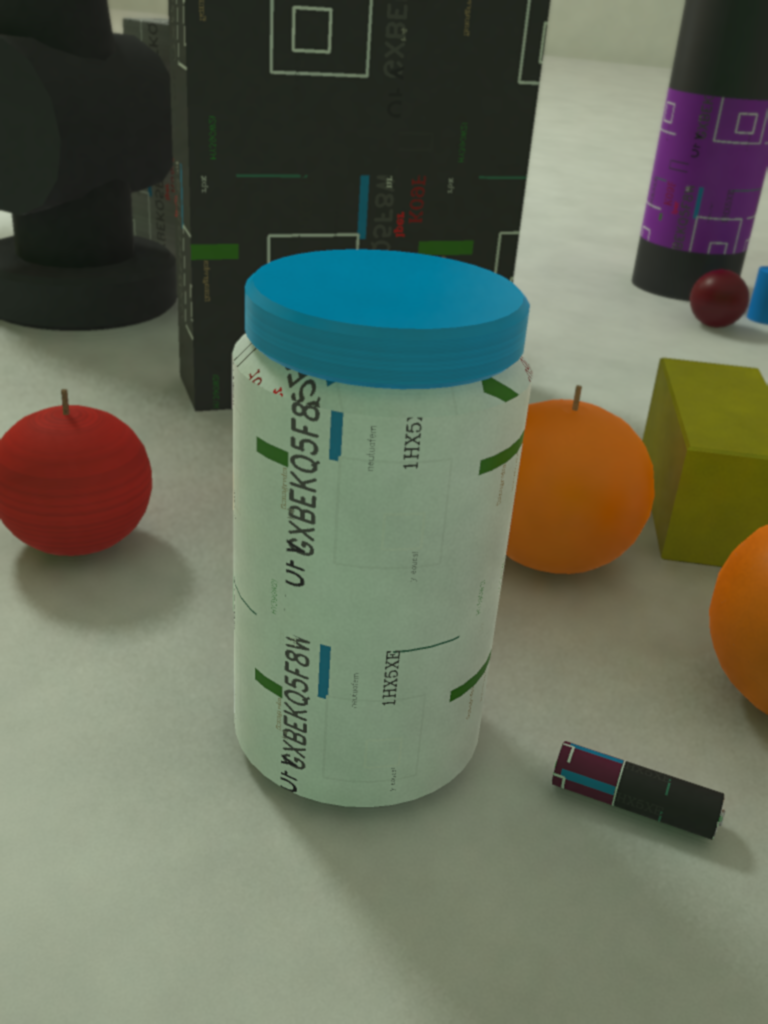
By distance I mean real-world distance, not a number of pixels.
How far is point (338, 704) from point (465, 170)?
355 mm

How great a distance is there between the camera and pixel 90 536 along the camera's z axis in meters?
0.391

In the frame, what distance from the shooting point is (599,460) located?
38.7cm

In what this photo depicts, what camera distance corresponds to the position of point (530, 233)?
0.990 metres

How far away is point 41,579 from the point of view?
0.397m

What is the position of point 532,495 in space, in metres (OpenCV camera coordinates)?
(0.058, -0.006, 0.389)

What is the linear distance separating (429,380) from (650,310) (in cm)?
60.0

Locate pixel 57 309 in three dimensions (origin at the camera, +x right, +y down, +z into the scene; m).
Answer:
(-0.210, -0.130, 0.639)

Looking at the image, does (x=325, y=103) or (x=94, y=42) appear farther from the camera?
(x=94, y=42)

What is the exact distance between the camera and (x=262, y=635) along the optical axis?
0.278 metres

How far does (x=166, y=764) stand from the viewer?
312 mm

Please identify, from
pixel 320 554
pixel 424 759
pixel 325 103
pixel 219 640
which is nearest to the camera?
pixel 320 554

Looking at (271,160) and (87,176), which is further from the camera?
(87,176)

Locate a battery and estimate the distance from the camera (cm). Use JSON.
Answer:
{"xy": [639, 790], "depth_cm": 29.9}

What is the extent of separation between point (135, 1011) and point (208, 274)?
14.58 inches

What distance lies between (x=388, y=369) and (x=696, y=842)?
0.176 m

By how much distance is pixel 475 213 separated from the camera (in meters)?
0.548

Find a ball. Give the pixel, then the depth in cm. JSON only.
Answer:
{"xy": [719, 298], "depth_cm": 72.8}

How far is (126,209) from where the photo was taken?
26.26 inches
